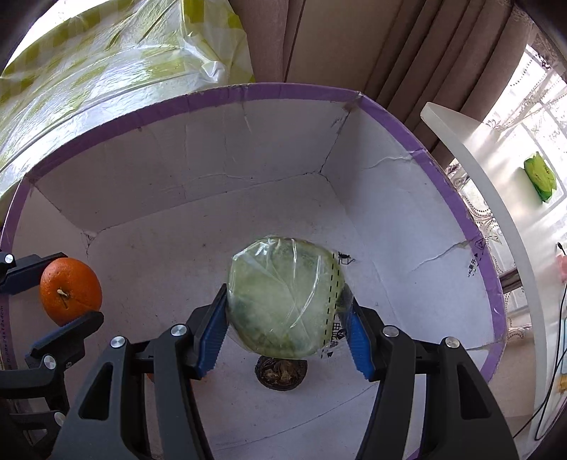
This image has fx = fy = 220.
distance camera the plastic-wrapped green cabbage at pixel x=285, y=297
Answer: 9.6 cm
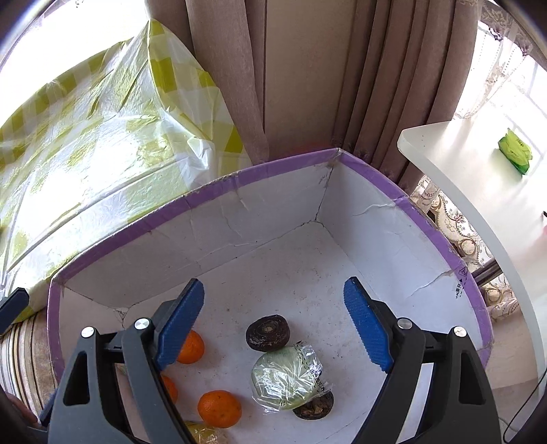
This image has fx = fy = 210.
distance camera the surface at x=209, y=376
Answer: 16.9 cm
